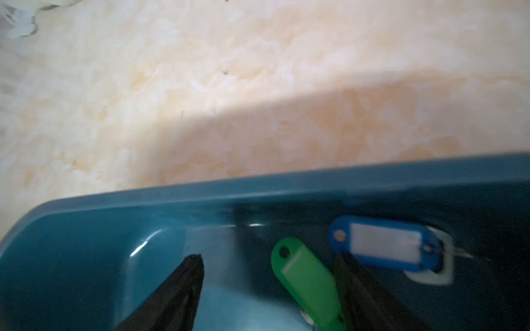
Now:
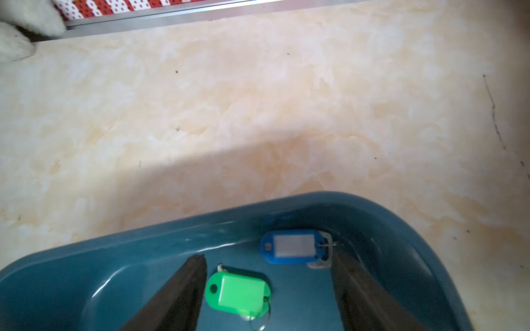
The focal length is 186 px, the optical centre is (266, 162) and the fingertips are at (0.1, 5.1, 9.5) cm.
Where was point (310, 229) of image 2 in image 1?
[414, 222]
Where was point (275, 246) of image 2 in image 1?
[351, 237]
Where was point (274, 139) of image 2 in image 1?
[358, 86]
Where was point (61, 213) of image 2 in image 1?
[107, 161]
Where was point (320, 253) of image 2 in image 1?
[428, 260]
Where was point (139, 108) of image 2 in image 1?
[183, 48]
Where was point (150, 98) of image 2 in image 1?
[195, 36]
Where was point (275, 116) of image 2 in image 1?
[362, 52]
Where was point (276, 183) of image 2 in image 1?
[357, 148]
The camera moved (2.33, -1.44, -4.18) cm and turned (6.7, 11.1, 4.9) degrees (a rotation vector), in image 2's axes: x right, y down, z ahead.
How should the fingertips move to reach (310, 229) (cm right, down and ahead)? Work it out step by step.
In image 1: (414, 222)
Lens distortion: small
Without the rotation = (414, 222) rotated by (-6.7, -11.1, -4.9) degrees = (372, 227)
Parallax in x = 372 − 310 = 62 px
Pixels from centre = 372 − 266 = 106 px
Depth = (focal length × move right − pixels from centre × move ahead) / parallax = (186 × 2.33 − 106 × (-4.18)) / 62 = (433.38 − (-443.08)) / 62 = 876.46 / 62 = 14.1 cm
Right of the camera ≈ 3.3 cm
Down from the camera ≈ 4.7 cm
From the fingertips = (right, down, depth) − fingertips = (3.3, 4.7, 14.1) − (0.1, 5.1, 9.5) = (3.2, -0.4, 4.6) cm
Would closing now pinch that exact spot? no
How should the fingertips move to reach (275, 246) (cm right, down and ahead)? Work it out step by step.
In image 1: (351, 237)
Lens distortion: small
Without the rotation = (351, 237) rotated by (-6.7, -11.1, -4.9) degrees = (320, 251)
Parallax in x = 320 − 275 = 45 px
Pixels from centre = 320 − 266 = 54 px
Depth = (focal length × move right − pixels from centre × move ahead) / parallax = (186 × 2.33 − 54 × (-4.18)) / 45 = (433.38 − (-225.72)) / 45 = 659.1 / 45 = 14.6 cm
Right of the camera ≈ 0.7 cm
Down from the camera ≈ 6.1 cm
From the fingertips = (right, down, depth) − fingertips = (0.7, 6.1, 14.6) − (0.1, 5.1, 9.5) = (0.6, 1.0, 5.1) cm
Would closing now pinch that exact spot? no
